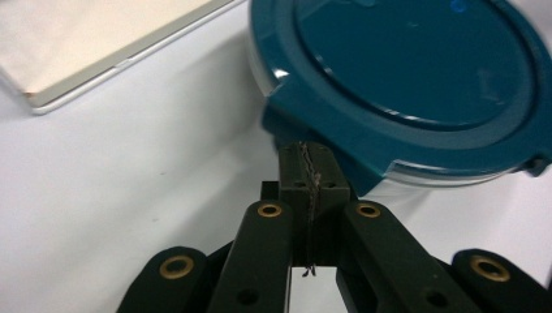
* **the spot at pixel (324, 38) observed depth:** 13.1 centimetres
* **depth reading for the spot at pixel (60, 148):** 15.1 centimetres
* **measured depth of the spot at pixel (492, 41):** 15.5 centimetres
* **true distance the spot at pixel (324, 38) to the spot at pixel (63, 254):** 15.7 centimetres
